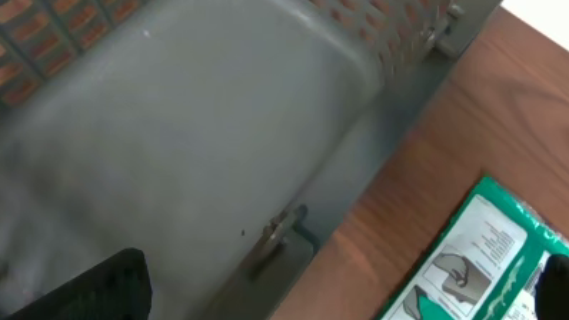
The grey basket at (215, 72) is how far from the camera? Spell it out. forty-five centimetres
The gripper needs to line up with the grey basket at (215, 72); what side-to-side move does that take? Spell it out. left by thirteen centimetres
